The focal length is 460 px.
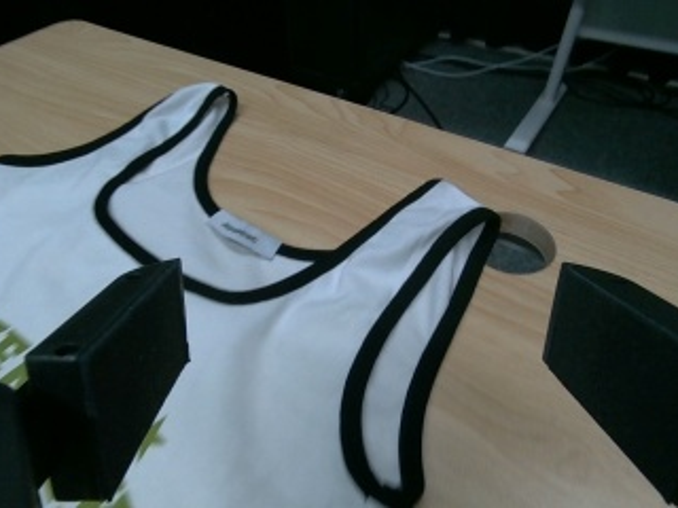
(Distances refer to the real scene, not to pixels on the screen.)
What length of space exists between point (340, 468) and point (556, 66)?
5.562 ft

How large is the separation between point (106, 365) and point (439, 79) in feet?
6.366

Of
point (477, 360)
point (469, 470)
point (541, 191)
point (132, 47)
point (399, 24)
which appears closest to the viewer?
point (469, 470)

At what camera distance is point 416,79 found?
1830 millimetres

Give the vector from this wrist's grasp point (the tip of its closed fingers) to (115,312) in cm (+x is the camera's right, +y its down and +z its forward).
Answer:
(-4.1, 0.3, -4.0)

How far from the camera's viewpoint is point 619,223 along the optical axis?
0.909 feet

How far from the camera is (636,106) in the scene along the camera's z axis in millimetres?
1637

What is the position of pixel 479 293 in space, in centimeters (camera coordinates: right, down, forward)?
(7.4, 2.1, 24.5)

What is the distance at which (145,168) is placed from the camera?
0.319 m

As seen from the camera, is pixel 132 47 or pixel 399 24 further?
pixel 399 24

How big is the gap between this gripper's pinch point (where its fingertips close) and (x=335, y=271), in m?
0.143

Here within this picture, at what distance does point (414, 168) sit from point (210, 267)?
15.2 centimetres

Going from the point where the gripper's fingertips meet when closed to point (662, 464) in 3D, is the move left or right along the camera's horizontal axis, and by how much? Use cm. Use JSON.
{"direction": "right", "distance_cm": 4.5}

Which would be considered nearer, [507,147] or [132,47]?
[132,47]

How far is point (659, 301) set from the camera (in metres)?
0.081

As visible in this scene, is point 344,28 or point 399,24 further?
point 399,24

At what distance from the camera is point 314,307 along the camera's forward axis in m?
0.240

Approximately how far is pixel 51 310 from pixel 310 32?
4.586 ft

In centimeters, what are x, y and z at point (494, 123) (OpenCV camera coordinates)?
(53.3, -44.8, 159.8)

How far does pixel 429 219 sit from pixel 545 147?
1418 mm

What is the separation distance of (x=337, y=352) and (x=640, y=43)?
65.20 inches

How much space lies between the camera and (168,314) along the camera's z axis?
8.9 centimetres

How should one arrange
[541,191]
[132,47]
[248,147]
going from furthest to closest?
1. [132,47]
2. [248,147]
3. [541,191]

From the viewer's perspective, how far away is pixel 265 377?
21.4cm

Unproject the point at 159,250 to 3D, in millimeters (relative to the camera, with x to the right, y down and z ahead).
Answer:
(-105, -2, 265)

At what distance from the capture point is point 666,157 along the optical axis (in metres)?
1.437

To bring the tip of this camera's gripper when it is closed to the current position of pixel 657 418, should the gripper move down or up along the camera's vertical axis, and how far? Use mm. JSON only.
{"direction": "down", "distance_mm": 19}
